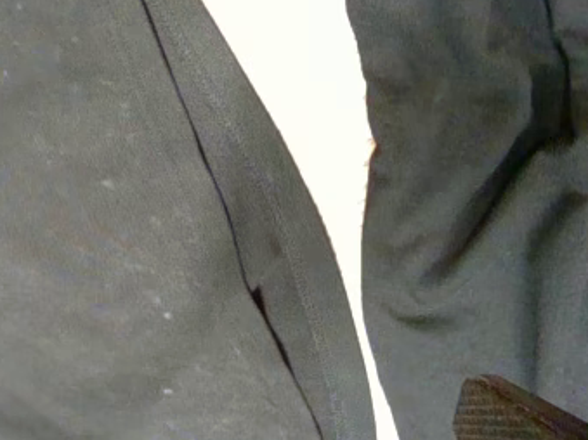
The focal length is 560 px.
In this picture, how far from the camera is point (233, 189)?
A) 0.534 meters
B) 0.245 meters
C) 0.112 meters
B)

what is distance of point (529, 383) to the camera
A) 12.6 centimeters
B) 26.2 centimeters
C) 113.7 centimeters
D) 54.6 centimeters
B)

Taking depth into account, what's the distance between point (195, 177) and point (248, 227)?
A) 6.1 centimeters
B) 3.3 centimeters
B)

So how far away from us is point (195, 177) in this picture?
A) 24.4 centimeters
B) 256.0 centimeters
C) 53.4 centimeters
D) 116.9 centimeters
A)

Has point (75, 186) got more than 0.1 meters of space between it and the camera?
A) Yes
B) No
A)

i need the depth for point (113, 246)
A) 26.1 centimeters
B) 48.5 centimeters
A)

